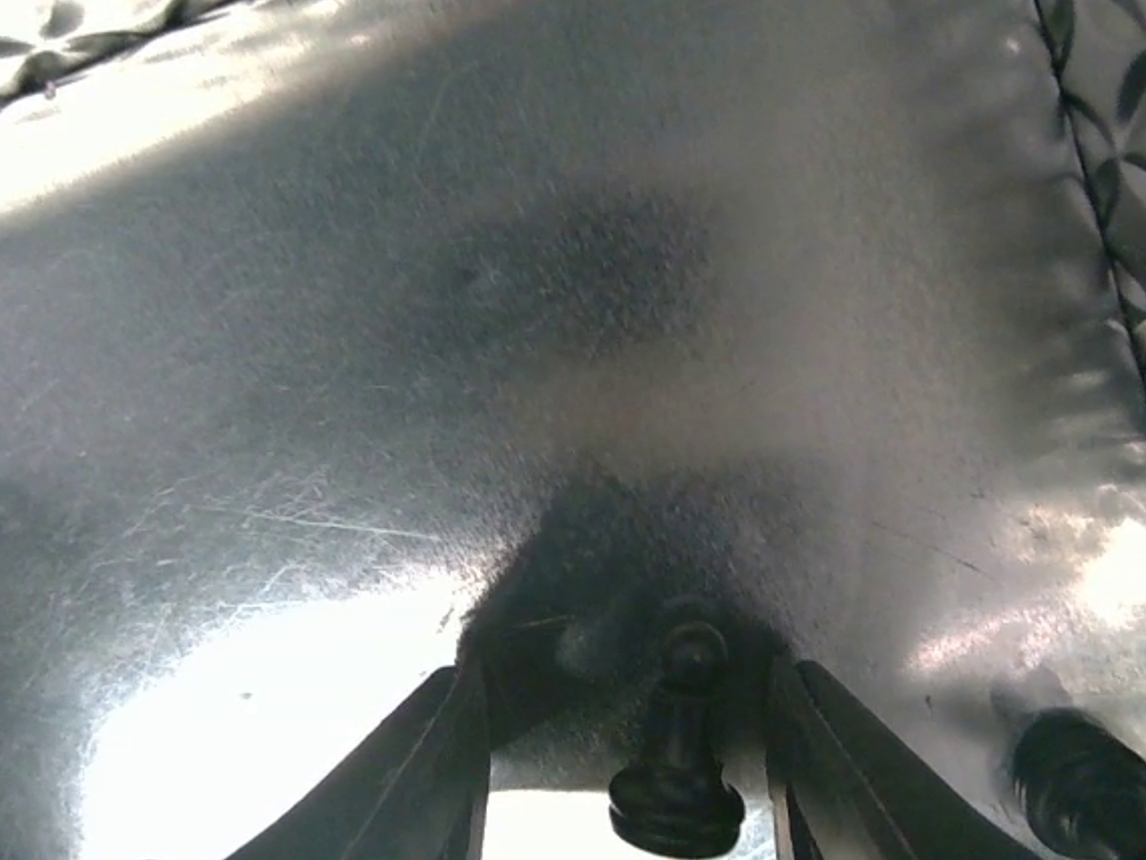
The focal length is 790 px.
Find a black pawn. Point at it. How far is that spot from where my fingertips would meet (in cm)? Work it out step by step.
Where the fingertips would meet: pixel (629, 706), depth: about 9.6 cm
Black pawn: pixel (676, 810), depth: about 9.1 cm
Ahead = object depth - fingertip depth = 9.1 - 9.6 = -0.5 cm
Right of the fingertips: about 0.5 cm
Down from the fingertips: about 1.1 cm
Distance = sqrt(ahead^2 + right^2 + down^2) = sqrt((-0.5)^2 + 0.5^2 + 1.1^2) = 1.3 cm
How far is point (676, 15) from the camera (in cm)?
8.4
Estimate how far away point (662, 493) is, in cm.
9.3
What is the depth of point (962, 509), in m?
0.09
